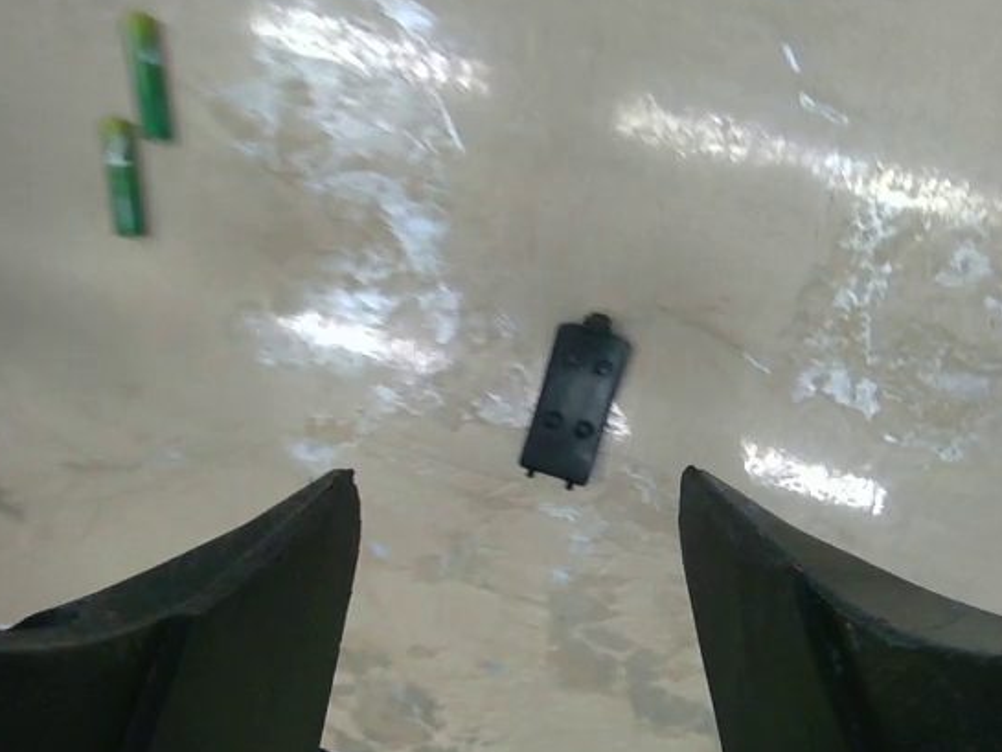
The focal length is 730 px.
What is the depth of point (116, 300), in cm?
29.3
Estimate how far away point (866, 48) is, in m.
0.22
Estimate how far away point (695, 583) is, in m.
0.13
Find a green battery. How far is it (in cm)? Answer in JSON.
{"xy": [144, 34], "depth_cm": 25.7}
